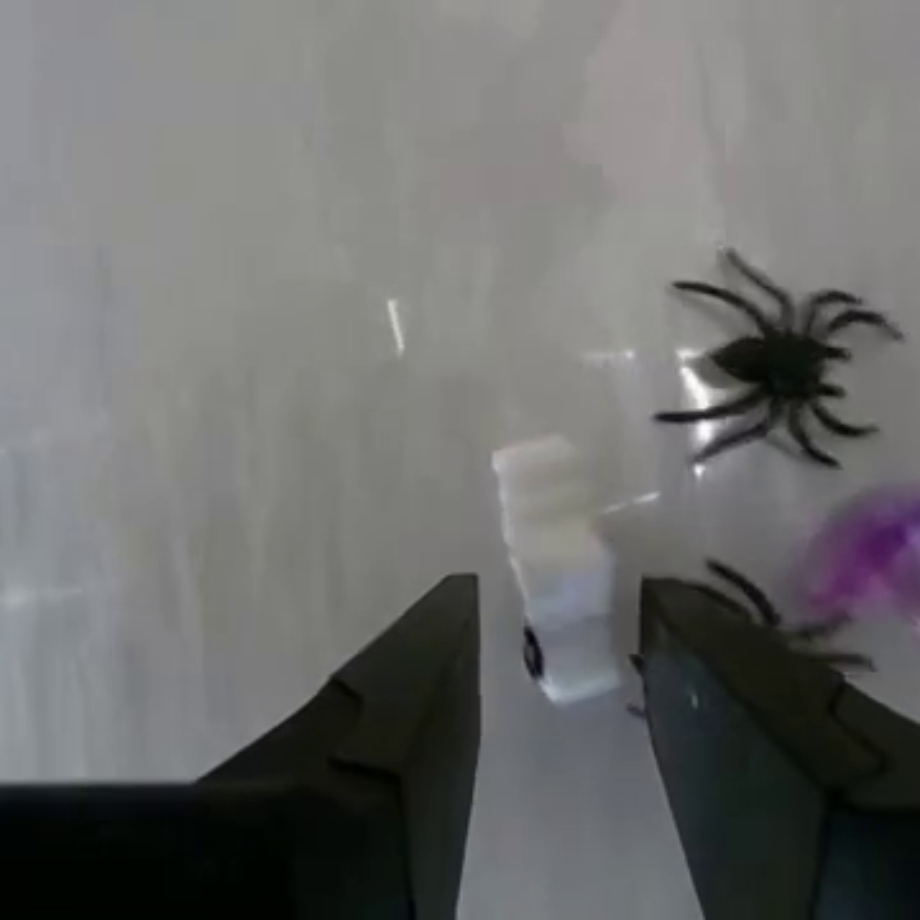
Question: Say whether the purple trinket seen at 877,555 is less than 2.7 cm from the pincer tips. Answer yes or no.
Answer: no

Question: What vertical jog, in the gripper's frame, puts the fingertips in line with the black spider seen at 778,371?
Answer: Move 2.8 cm up.

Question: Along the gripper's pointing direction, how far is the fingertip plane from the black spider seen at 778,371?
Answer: Approximately 1.7 cm.

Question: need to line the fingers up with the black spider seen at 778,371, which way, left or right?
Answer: Pretty sure it's right.

